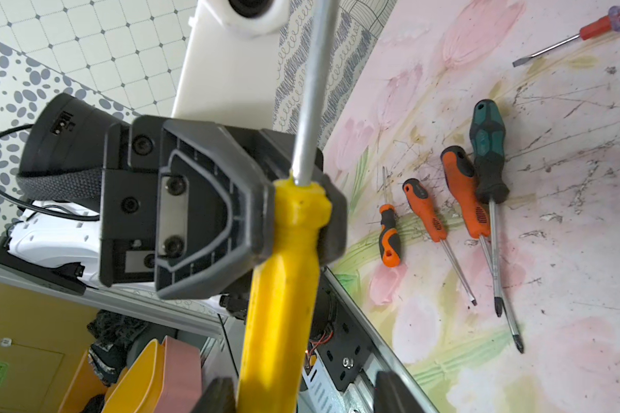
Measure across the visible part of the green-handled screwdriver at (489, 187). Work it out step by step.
Real size ≈ 20.1 cm
Endpoints: (485, 99), (496, 313)
Apparent size = √((496 - 485)² + (313 - 99)²) = 214 px
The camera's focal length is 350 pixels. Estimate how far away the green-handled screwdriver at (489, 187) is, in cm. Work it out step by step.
Distance from the camera = focal length × real size / apparent size = 350 × 20.1 / 214 = 32.9 cm
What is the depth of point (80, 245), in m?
0.318
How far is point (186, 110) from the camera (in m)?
0.164
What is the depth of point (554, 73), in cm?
34.4
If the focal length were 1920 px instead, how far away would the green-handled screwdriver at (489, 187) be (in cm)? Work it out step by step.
Distance from the camera = focal length × real size / apparent size = 1920 × 20.1 / 214 = 180.3 cm
